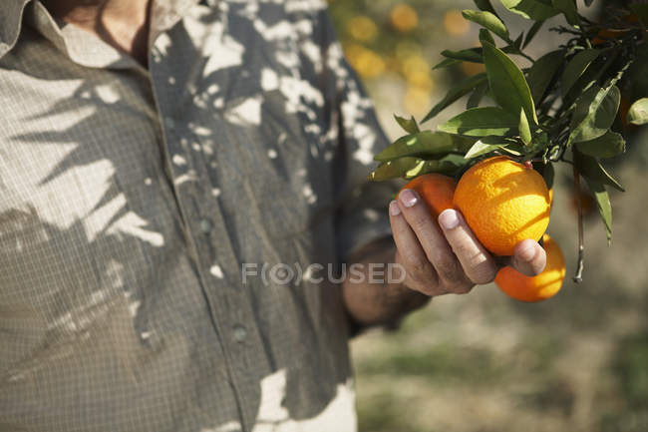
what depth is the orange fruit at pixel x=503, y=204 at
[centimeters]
Roughly 55.0 cm

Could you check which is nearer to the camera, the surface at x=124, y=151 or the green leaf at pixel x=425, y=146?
The green leaf at pixel x=425, y=146

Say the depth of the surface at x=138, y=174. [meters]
Roughly 0.743 m

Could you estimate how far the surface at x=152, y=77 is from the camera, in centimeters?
Roughly 75.0 cm

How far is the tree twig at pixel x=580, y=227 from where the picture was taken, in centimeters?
Roughly 57.4 cm

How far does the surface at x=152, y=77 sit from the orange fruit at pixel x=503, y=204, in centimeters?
Roughly 36.6 cm

